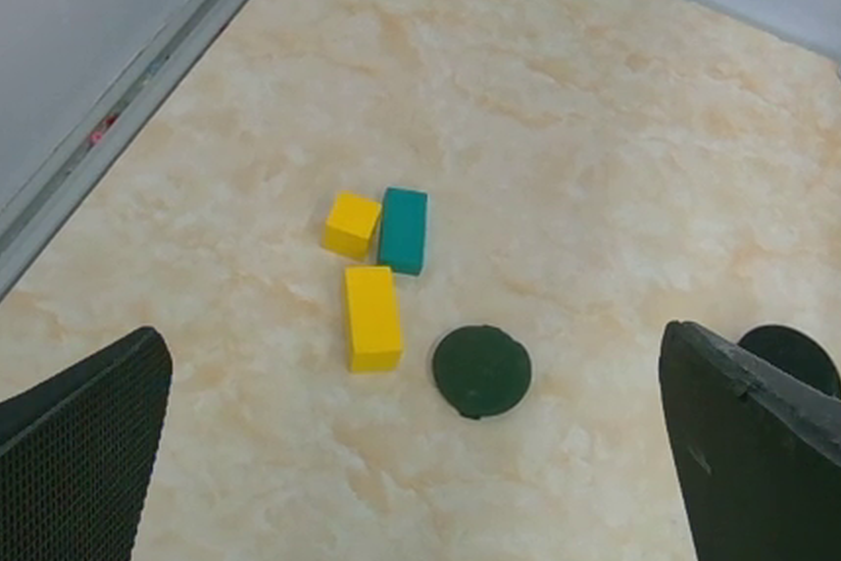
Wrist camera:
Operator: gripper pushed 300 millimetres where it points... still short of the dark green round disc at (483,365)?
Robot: nope
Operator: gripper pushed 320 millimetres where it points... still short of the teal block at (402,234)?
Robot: nope
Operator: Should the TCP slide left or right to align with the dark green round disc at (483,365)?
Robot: right
